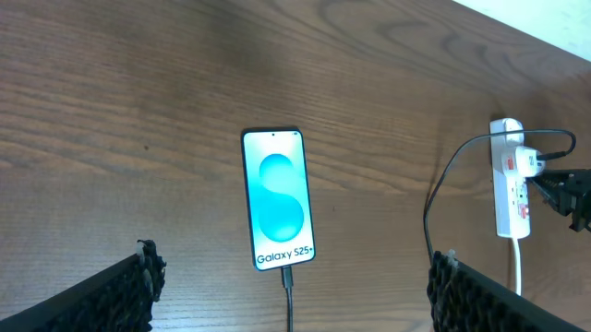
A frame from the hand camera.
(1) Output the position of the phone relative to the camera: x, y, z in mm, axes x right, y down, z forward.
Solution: (-28, -10, 347)
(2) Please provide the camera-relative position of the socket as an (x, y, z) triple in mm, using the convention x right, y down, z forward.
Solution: (357, 59, 496)
